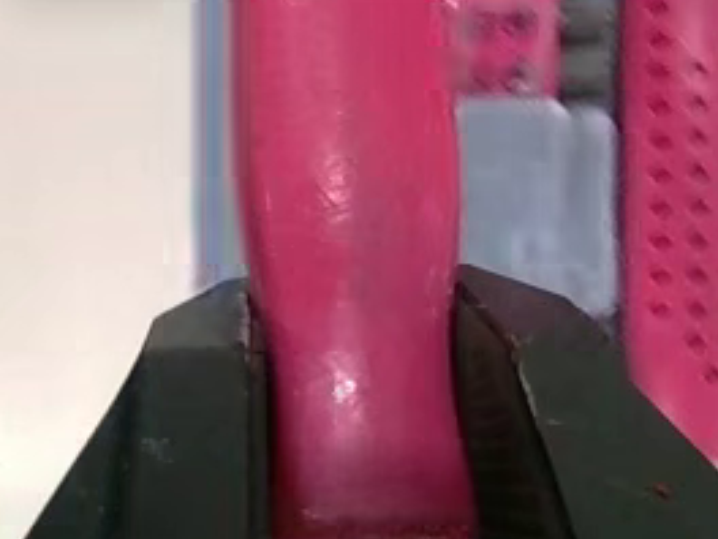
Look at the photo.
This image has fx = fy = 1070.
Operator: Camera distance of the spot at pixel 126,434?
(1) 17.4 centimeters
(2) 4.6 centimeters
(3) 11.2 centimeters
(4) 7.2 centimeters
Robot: (4)
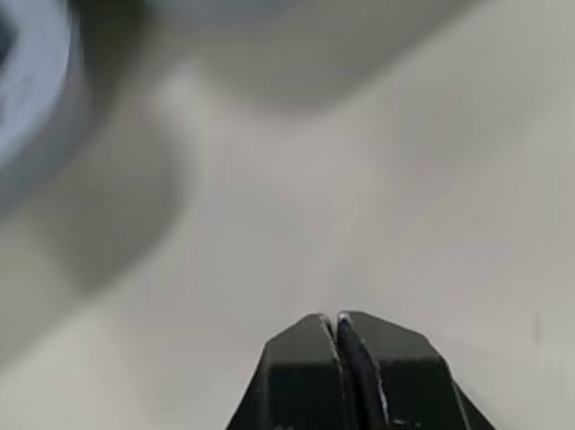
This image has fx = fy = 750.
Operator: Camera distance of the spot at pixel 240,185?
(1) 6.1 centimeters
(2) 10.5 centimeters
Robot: (2)
